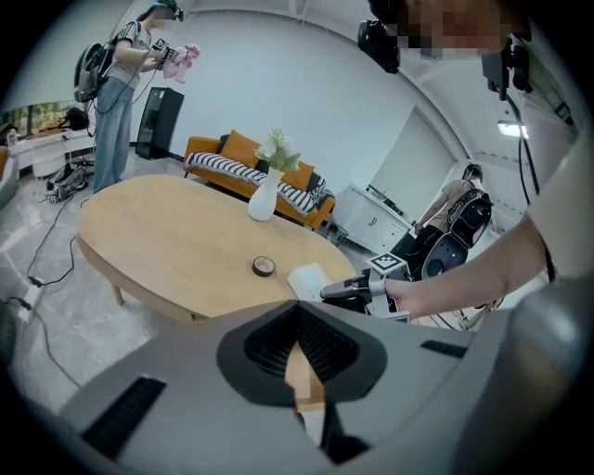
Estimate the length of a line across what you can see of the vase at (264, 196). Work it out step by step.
Physical span ≈ 19.4 cm
Edge pixels: (257, 220), (274, 169)
Span in the image = √((274 − 257)² + (220 − 169)²) = 54 px
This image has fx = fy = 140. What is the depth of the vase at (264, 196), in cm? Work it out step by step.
Distance = focal length × physical span / span in the image = 140 × 19.4 / 54 = 50.3 cm
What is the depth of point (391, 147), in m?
1.635
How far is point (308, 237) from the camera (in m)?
0.621
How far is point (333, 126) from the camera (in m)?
1.544
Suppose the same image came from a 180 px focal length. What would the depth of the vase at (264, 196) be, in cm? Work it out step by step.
Distance = focal length × physical span / span in the image = 180 × 19.4 / 54 = 64.7 cm
